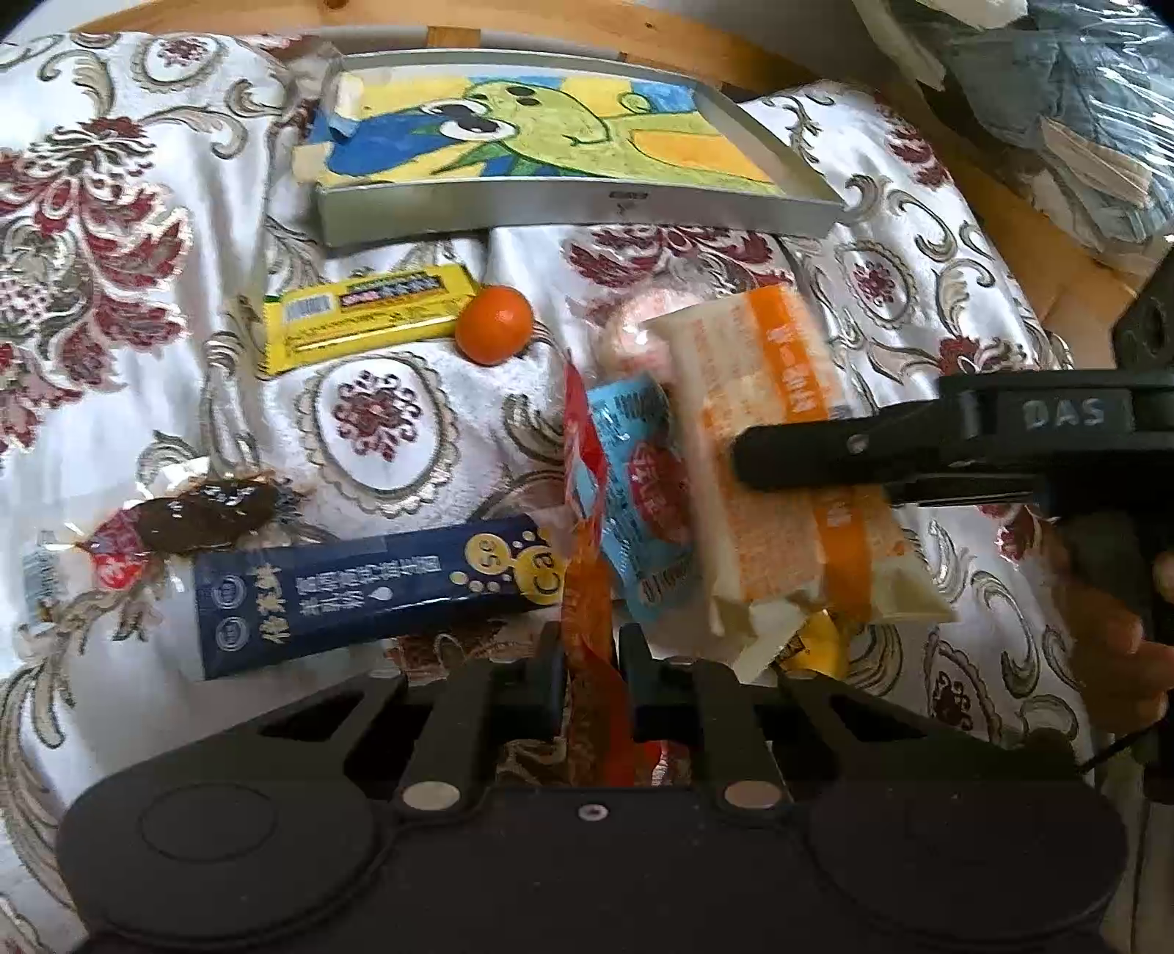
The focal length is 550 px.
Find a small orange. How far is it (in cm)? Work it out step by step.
Location: (495, 326)
Endpoints: (465, 356), (525, 296)
Span in the image = sqrt((525 - 465)^2 + (356 - 296)^2) = 85 px
Actual span ≈ 3.6 cm
Distance = focal length * actual span / span in the image = 550 * 3.6 / 85 = 23.3 cm
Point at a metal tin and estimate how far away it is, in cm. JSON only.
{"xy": [368, 210], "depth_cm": 22.9}
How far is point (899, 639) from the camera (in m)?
0.21
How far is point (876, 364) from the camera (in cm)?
32.4
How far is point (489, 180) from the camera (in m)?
0.24
